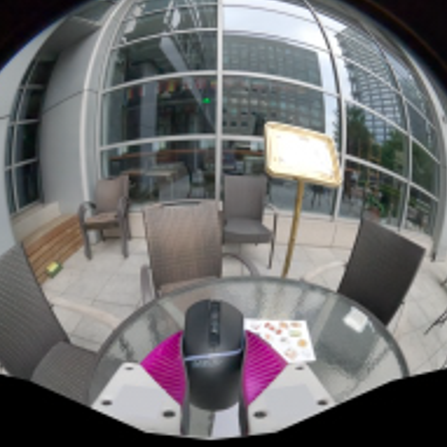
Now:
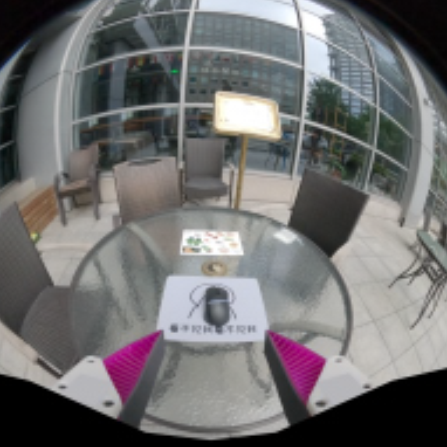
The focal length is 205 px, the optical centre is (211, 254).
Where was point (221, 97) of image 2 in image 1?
[272, 129]
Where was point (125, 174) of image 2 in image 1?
[156, 218]
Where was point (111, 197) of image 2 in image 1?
[141, 233]
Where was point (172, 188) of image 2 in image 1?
[212, 238]
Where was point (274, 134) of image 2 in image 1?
[334, 179]
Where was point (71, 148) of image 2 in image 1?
[99, 176]
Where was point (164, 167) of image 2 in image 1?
[203, 212]
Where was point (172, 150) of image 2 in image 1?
[207, 186]
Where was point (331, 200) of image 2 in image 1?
[388, 256]
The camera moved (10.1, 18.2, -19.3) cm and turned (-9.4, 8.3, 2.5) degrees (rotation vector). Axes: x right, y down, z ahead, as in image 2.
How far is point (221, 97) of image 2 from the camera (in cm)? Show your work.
Match in image 1: (272, 129)
Lens distortion: too large to triangulate
Depth ≈ 101.8 cm
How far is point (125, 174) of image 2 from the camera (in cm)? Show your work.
Match in image 1: (156, 218)
Lens distortion: too large to triangulate
Depth ≈ 131.3 cm
